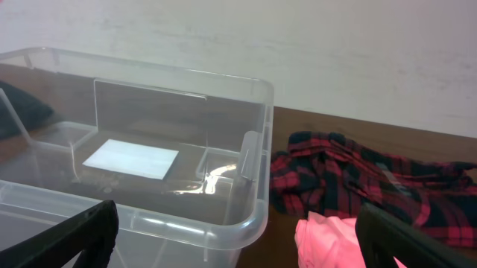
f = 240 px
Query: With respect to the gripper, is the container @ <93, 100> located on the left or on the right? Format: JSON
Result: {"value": "left"}
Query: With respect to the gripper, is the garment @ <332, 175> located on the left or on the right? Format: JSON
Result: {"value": "right"}
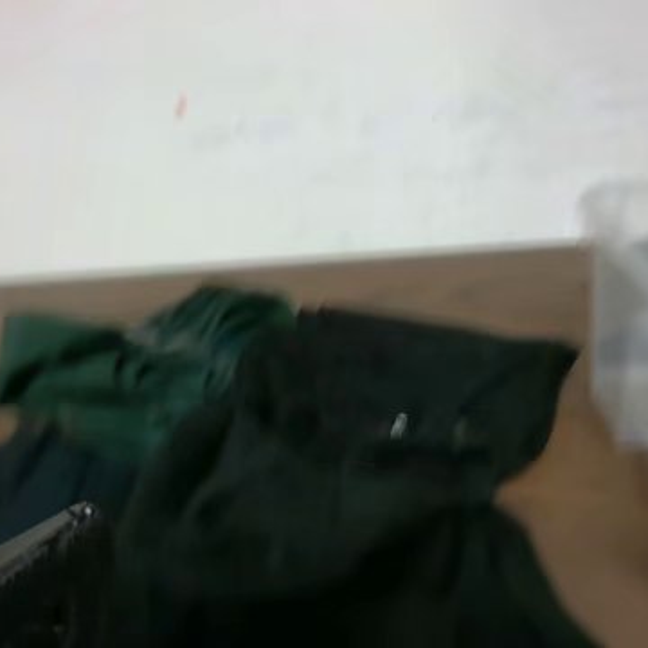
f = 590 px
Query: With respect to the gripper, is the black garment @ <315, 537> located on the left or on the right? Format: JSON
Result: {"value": "left"}
